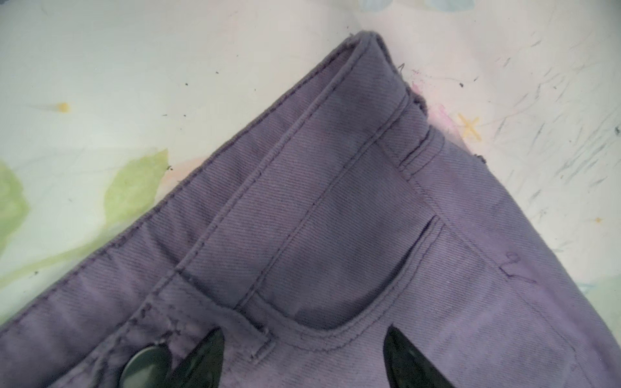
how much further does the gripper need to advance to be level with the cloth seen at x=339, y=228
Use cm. ~4.4 centimeters.
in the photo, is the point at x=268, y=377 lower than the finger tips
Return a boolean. True.
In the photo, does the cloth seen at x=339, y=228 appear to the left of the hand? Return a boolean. False
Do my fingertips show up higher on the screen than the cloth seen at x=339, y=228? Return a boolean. False.
